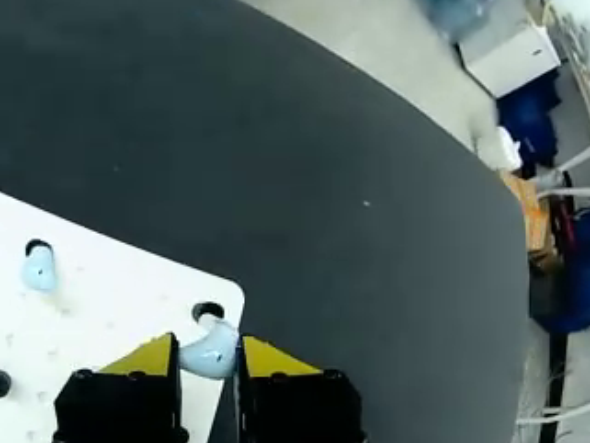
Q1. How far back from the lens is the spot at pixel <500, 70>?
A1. About 2165 mm from the camera.

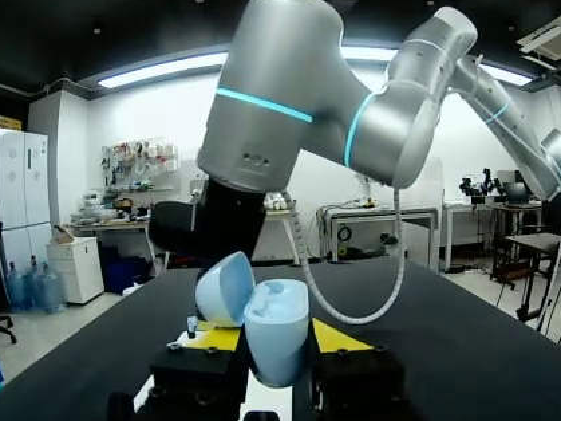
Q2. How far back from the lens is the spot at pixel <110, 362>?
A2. About 282 mm from the camera.

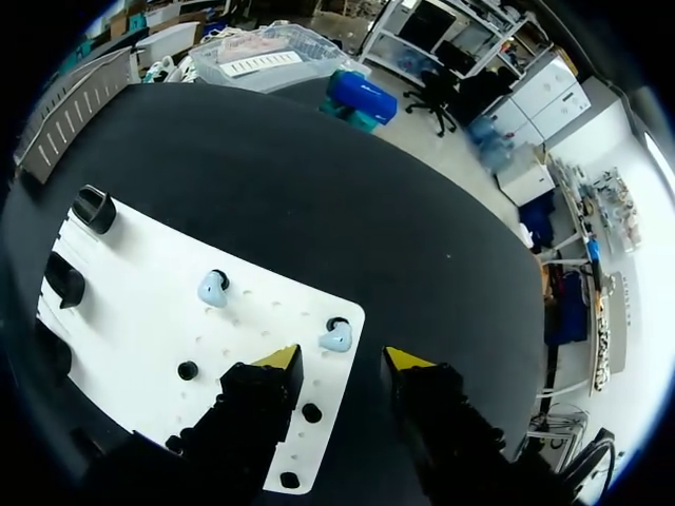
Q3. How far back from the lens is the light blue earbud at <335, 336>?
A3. About 110 mm from the camera.

